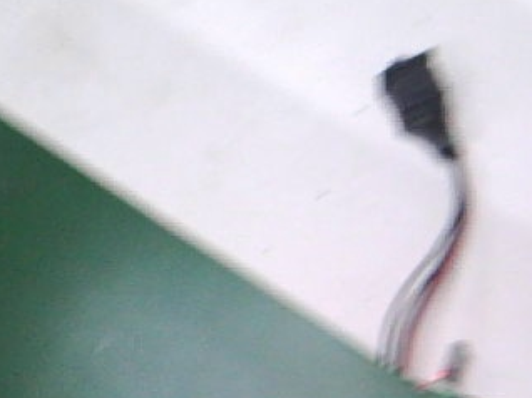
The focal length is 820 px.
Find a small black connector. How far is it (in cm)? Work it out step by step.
Location: (409, 84)
Edges: (401, 60), (435, 149)
Span in pixels = √((435 − 401)² + (149 − 60)²) = 95 px
Physical span ≈ 3.4 cm
Depth = focal length × physical span ÷ span in pixels = 820 × 3.4 ÷ 95 = 29.3 cm
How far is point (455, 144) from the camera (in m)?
0.29
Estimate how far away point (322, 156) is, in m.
0.30
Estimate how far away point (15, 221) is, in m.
0.24
